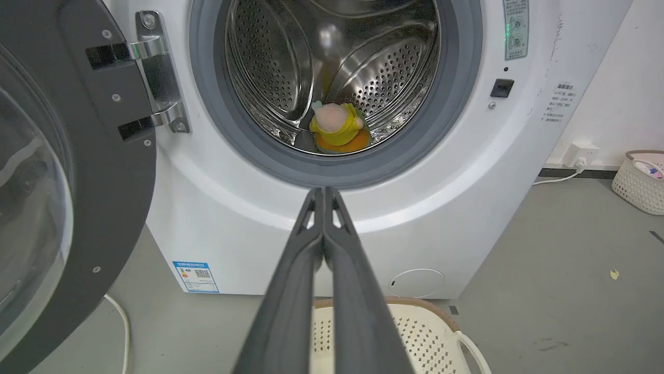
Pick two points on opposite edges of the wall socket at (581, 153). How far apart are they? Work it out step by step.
True span ≈ 10.4 cm
Endpoints: (573, 168), (588, 142)
Apparent span = √((588 - 573)² + (168 - 142)²) = 30 px
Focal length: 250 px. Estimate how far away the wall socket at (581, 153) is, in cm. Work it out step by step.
Depth = focal length · true span / apparent span = 250 · 10.4 / 30 = 86.7 cm
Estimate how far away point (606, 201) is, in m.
0.883
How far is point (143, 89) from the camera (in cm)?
26.7
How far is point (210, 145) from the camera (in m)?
0.358
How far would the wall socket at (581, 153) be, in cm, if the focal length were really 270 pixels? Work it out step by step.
Depth = focal length · true span / apparent span = 270 · 10.4 / 30 = 93.6 cm
